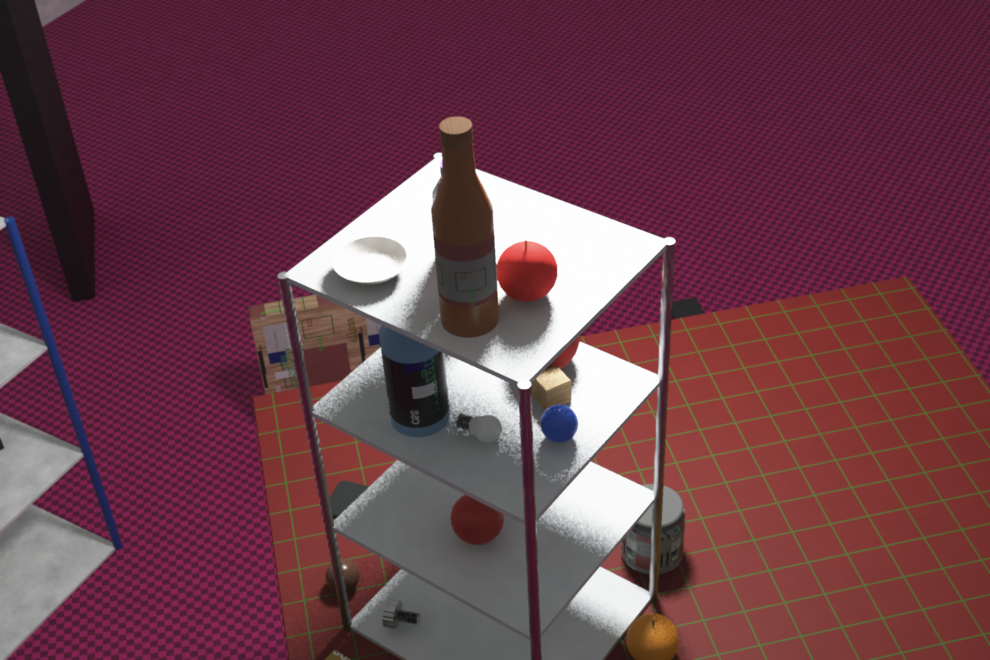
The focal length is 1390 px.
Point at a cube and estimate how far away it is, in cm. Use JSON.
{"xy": [551, 388], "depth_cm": 158.1}
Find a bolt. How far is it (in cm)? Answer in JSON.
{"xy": [397, 614], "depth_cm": 185.6}
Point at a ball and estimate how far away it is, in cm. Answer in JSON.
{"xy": [348, 575], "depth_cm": 190.2}
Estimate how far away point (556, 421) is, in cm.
153.3
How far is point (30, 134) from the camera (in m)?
3.51
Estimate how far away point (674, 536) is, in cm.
188.3
